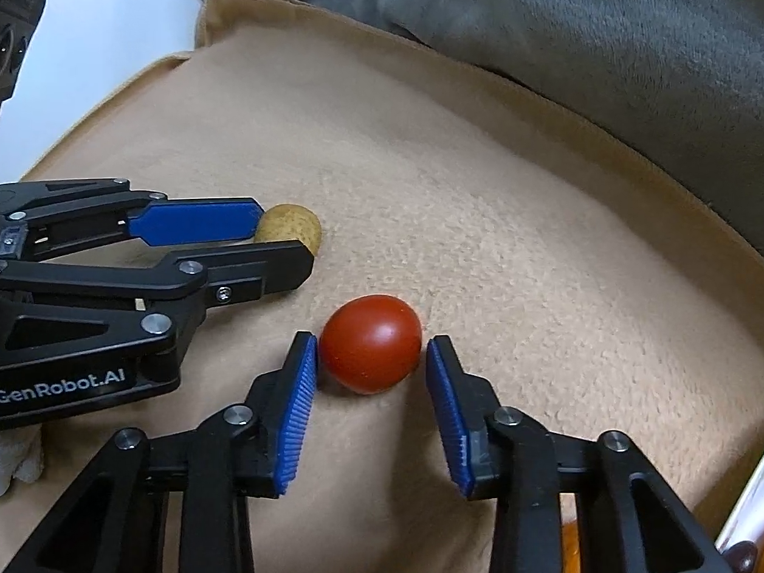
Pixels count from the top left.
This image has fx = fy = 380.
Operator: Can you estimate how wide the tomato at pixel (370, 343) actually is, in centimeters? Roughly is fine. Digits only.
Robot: 3
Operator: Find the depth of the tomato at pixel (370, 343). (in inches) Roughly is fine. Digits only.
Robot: 4
